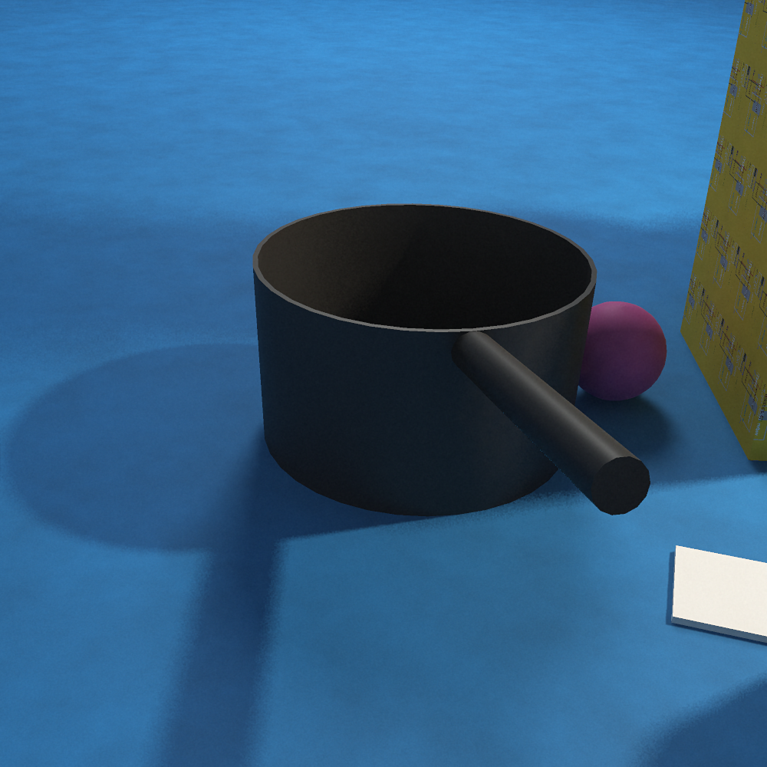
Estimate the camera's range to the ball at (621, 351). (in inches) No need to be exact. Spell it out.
Twenty-four inches
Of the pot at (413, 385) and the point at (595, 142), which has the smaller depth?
The pot at (413, 385)
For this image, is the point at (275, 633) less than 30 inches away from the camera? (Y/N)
Y
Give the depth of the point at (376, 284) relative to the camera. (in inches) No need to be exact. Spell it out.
Twenty-six inches
